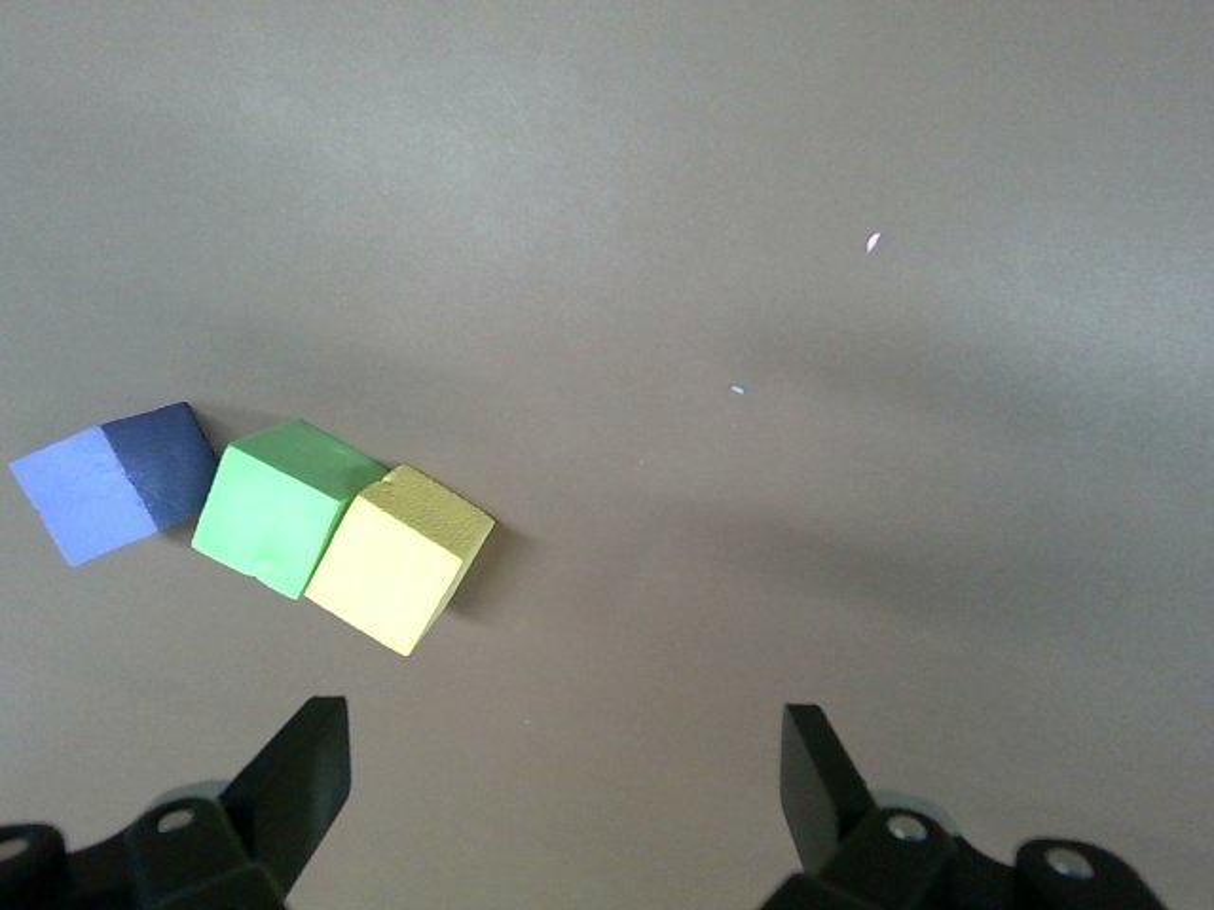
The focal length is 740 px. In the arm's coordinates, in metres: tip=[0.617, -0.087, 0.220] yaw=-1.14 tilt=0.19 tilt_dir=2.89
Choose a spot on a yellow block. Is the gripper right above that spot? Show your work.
Yellow block: at (401, 560)
Spot straight below the gripper: (645, 479)
Gap right in the picture ≈ -0.112 m
Gap up in the picture ≈ -0.026 m
Picture right, in the arm's axes = (cos(yaw), sin(yaw)) = (cos(-1.14), sin(-1.14)) = (0.418, -0.909)
Picture up, in the arm's axes = (-sin(yaw), cos(yaw)) = (0.909, 0.418)
Move = gap right × picture right + gap up × picture up = -0.112 × (0.418, -0.909) + (-0.026) × (0.909, 0.418) = (-0.070, 0.091) m
New position = tip + move = (0.617, -0.087) + (-0.070, 0.091) = (0.547, 0.004) m
Length of the move = √((-0.070)² + 0.091²) = 0.115 m
Lined up (within 0.02 m)? 0.115 ≥ 0.02, so no
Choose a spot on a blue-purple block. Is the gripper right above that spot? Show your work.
Blue-purple block: at (116, 480)
Spot straight below the gripper: (645, 479)
Gap right in the picture ≈ -0.255 m
Gap up in the picture ≈ 0.011 m
Picture right, in the arm's axes = (cos(yaw), sin(yaw)) = (cos(-1.14), sin(-1.14)) = (0.418, -0.909)
Picture up, in the arm's axes = (-sin(yaw), cos(yaw)) = (0.909, 0.418)
Move = gap right × picture right + gap up × picture up = -0.255 × (0.418, -0.909) + 0.011 × (0.909, 0.418) = (-0.097, 0.236) m
New position = tip + move = (0.617, -0.087) + (-0.097, 0.236) = (0.520, 0.149) m
Length of the move = √((-0.097)² + 0.236²) = 0.255 m
Lined up (within 0.02 m)? 0.255 ≥ 0.02, so no
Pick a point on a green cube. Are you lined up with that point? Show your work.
Green cube: at (281, 505)
Spot straight below the gripper: (645, 479)
Gap right in the picture ≈ -0.169 m
Gap up in the picture ≈ 0.001 m
Picture right, in the arm's axes = (cos(yaw), sin(yaw)) = (cos(-1.14), sin(-1.14)) = (0.418, -0.909)
Picture up, in the arm's axes = (-sin(yaw), cos(yaw)) = (0.909, 0.418)
Move = gap right × picture right + gap up × picture up = -0.169 × (0.418, -0.909) + 0.001 × (0.909, 0.418) = (-0.070, 0.154) m
New position = tip + move = (0.617, -0.087) + (-0.070, 0.154) = (0.547, 0.067) m
Length of the move = √((-0.070)² + 0.154²) = 0.169 m
Lined up (within 0.02 m)? 0.169 ≥ 0.02, so no
